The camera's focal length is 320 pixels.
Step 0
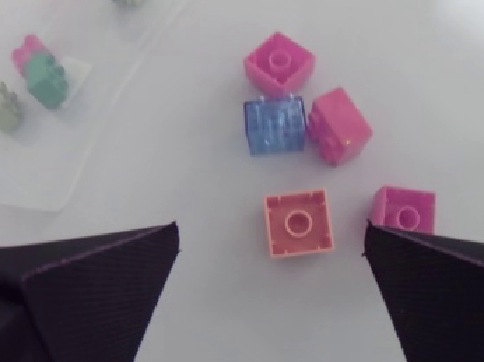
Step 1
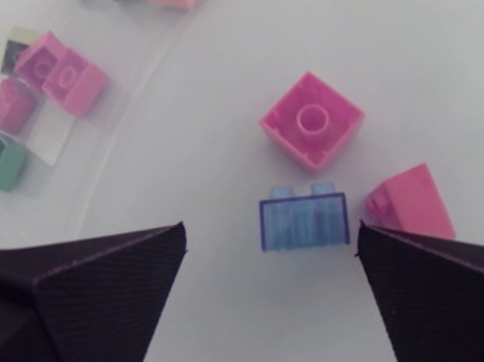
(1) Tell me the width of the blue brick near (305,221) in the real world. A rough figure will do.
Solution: 19 millimeters
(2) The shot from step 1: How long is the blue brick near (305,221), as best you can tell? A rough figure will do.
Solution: 31 millimeters
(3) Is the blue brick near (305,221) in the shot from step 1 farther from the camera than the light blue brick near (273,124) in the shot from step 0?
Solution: no
